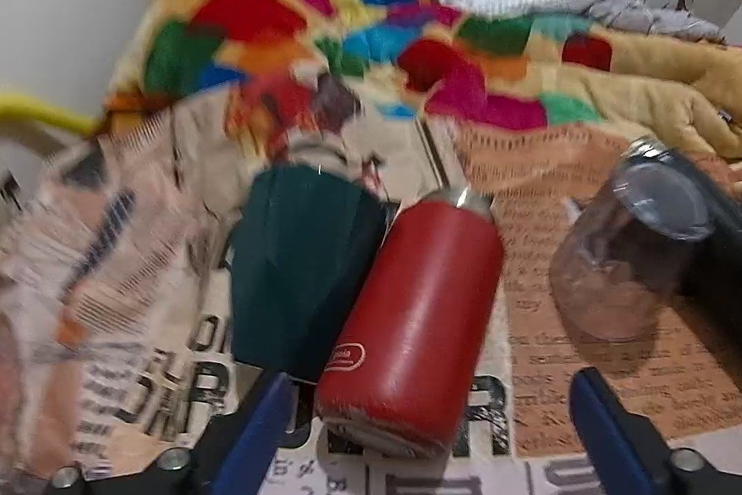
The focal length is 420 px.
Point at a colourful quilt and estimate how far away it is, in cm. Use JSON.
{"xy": [260, 16], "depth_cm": 48.7}
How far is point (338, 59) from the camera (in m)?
0.575
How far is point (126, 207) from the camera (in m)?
0.399
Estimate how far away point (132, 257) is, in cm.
35.1
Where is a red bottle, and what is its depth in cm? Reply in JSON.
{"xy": [397, 377], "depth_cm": 15.3}
